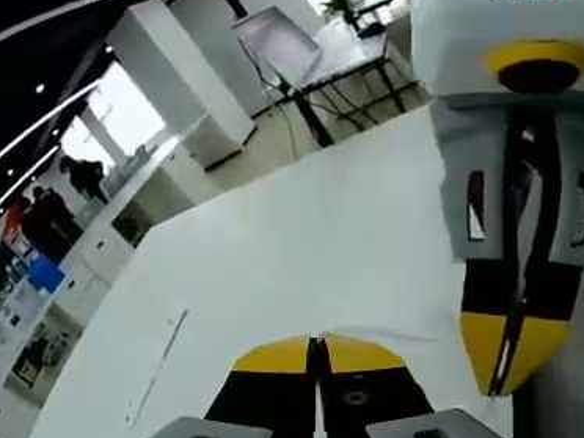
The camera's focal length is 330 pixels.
shallower of the white table located at (269,259) and the spot at (168,251): the white table located at (269,259)
farther item, the spot at (186,321) vs the spot at (295,189): the spot at (295,189)
the spot at (481,412) z distance from camera: 20.1 cm
the spot at (407,175) to the spot at (193,292) dist: 28.4 cm
camera-to-spot at (262,338) distance: 31.1 cm
depth of the spot at (193,292): 36.8 cm
distance from camera to the spot at (407,175): 37.4 cm
straight-line distance the spot at (186,321) to the spot at (481,412): 30.5 cm
